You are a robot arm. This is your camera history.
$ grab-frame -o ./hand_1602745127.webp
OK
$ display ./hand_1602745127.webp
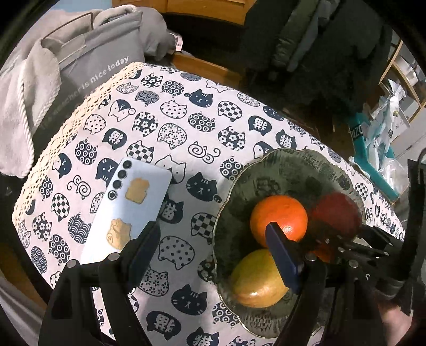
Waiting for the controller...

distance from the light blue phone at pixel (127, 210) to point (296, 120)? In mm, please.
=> 740 millimeters
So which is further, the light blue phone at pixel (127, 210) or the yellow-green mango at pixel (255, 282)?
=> the light blue phone
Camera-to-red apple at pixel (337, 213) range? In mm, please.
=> 135 millimeters
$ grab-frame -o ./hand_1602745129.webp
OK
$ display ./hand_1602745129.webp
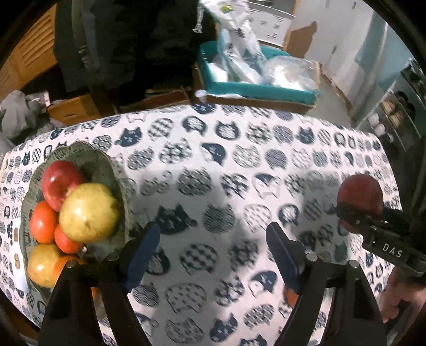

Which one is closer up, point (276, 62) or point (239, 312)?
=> point (239, 312)
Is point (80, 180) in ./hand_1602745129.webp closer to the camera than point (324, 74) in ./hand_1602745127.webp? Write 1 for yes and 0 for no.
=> 1
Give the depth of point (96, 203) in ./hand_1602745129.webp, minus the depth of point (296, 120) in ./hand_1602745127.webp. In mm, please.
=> -502 millimeters
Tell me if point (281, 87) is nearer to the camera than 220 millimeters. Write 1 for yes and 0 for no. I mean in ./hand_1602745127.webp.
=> 0
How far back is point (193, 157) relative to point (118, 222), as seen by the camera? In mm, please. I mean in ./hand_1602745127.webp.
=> 59 millimeters
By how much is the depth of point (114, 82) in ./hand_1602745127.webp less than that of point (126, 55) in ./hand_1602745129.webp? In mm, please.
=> 68 millimeters
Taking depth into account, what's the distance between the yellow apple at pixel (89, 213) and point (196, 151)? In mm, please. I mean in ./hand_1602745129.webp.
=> 145 millimeters
